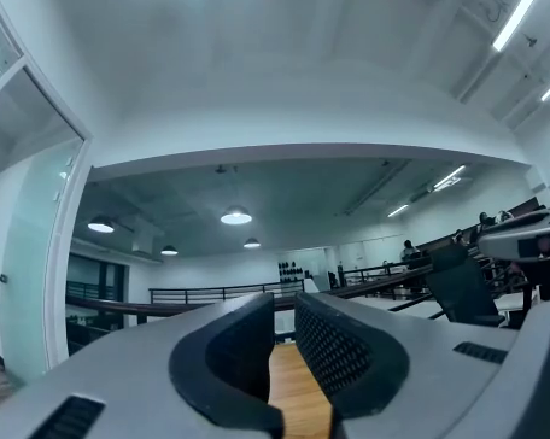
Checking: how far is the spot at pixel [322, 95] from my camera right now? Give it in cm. 179 cm
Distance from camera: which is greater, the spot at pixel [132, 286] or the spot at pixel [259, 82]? The spot at pixel [132, 286]
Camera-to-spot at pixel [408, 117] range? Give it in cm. 179 cm
